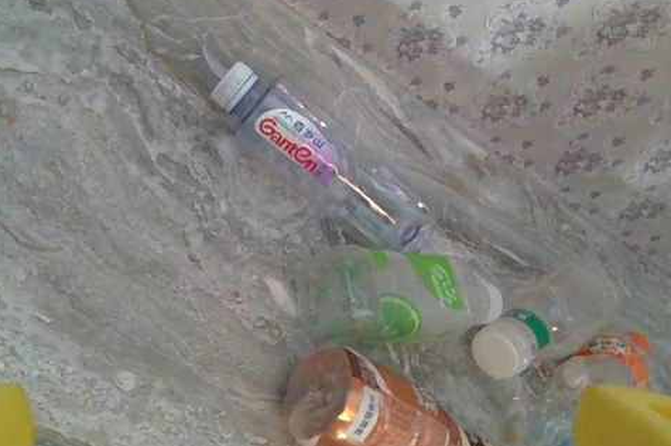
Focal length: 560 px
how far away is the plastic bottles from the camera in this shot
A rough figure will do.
13 inches.
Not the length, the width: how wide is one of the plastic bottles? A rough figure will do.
2 inches.
